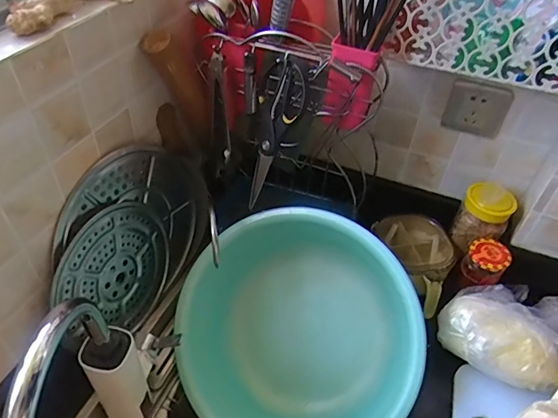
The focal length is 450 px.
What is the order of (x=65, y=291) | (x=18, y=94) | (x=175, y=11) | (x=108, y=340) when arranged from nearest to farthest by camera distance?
(x=18, y=94) < (x=108, y=340) < (x=65, y=291) < (x=175, y=11)

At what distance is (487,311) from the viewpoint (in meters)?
0.671

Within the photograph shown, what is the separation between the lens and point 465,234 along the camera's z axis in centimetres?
78.7

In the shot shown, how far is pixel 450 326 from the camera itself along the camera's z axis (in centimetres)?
67.1

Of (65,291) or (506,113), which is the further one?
(506,113)

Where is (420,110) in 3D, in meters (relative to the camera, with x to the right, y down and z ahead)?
(0.242, -0.168, 0.762)

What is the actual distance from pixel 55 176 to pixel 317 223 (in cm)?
36.6

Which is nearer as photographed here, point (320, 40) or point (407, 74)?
point (320, 40)

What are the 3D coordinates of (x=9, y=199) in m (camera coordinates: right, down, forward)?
(-0.296, -0.010, 0.491)

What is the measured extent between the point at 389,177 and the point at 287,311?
0.345 metres

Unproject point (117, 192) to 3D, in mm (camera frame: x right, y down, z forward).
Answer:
(-231, -24, 639)

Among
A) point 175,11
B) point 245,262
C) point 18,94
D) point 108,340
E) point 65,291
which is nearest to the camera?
point 18,94

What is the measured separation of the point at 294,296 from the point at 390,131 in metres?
0.347

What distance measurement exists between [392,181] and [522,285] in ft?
0.975

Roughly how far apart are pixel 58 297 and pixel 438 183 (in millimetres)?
663

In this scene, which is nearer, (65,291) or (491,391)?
(65,291)

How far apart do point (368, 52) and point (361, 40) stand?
3.1 centimetres

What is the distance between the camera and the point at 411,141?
0.813 meters

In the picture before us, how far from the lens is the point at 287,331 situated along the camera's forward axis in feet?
2.398

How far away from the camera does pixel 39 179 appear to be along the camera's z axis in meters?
0.518

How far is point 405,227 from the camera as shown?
0.862m

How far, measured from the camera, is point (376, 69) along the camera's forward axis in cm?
61.1

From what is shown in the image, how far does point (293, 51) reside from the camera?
0.638m
